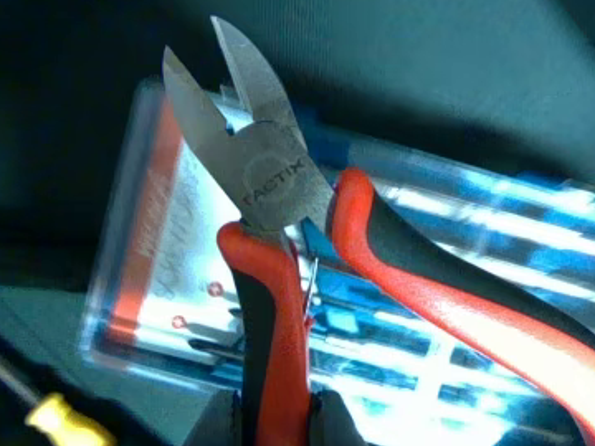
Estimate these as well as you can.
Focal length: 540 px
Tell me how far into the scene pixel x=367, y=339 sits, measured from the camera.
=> Pixel x=367, y=339 appears at a camera distance of 13.1 cm.
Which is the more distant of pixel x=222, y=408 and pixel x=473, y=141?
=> As for pixel x=222, y=408 and pixel x=473, y=141, the farther away is pixel x=473, y=141.
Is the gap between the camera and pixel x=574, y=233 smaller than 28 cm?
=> yes
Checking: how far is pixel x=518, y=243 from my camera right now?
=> From the viewpoint of this photo, pixel x=518, y=243 is 13.1 cm away.
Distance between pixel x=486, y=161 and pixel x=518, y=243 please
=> A straight line from pixel x=486, y=161 to pixel x=518, y=243 would be 3.2 cm long.
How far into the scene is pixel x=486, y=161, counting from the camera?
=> The estimated depth of pixel x=486, y=161 from the camera is 15.4 cm.
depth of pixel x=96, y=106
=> Pixel x=96, y=106 sits 14.5 cm from the camera.
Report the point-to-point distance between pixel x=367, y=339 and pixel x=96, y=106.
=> Pixel x=96, y=106 lies at a distance from pixel x=367, y=339 of about 9.5 cm.
